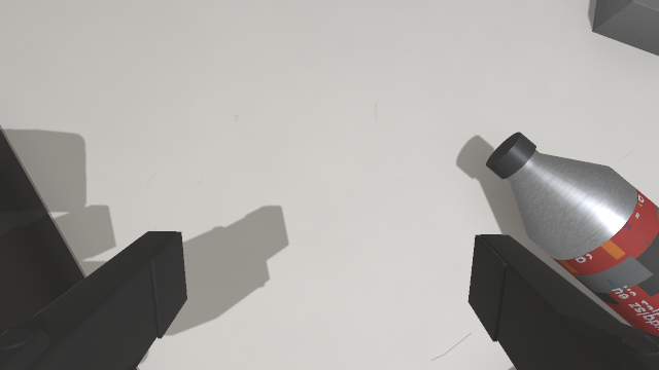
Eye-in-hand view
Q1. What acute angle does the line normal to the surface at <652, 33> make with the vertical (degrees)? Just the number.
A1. 90

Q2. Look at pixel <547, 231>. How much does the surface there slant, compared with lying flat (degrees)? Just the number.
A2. 78

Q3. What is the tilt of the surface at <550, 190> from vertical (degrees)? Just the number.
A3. 46

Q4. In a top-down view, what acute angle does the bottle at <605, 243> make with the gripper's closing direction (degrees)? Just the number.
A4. 39

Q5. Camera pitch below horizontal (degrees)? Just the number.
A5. 75

